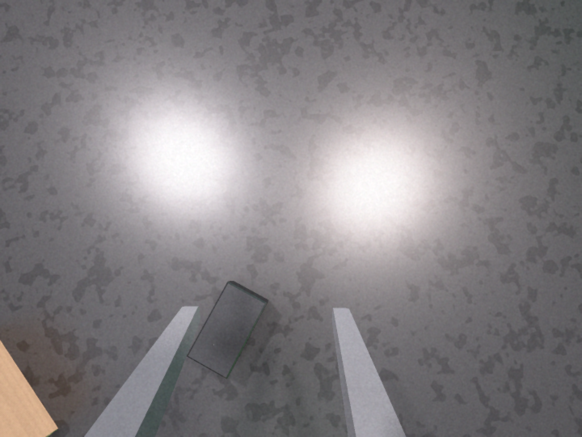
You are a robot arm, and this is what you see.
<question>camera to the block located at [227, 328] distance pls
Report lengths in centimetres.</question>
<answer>17.5 cm</answer>
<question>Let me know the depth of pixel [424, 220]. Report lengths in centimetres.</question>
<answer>20.8 cm</answer>
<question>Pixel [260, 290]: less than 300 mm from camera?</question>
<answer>yes</answer>
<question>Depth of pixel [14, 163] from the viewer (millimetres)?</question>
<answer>210 mm</answer>
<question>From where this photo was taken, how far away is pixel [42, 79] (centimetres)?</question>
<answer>22.0 cm</answer>
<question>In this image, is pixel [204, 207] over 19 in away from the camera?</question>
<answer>no</answer>
